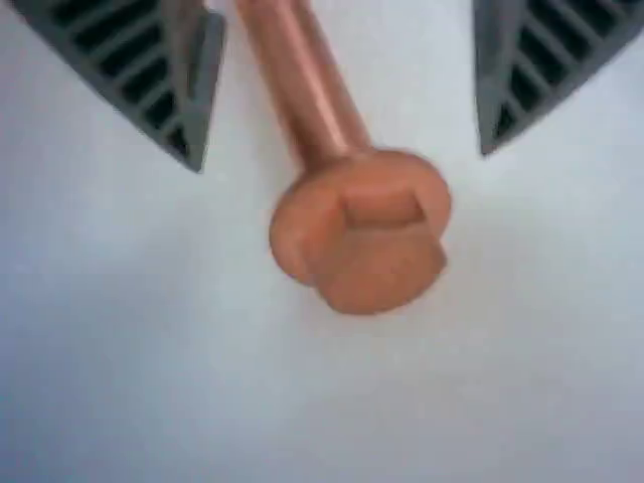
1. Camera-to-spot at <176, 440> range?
17.0 centimeters
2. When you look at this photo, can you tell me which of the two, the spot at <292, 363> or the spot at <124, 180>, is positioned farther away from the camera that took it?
the spot at <292, 363>
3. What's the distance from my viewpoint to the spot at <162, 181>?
13.2 centimeters
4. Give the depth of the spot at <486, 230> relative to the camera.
14.7 centimeters
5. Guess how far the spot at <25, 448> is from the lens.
16.5 centimeters
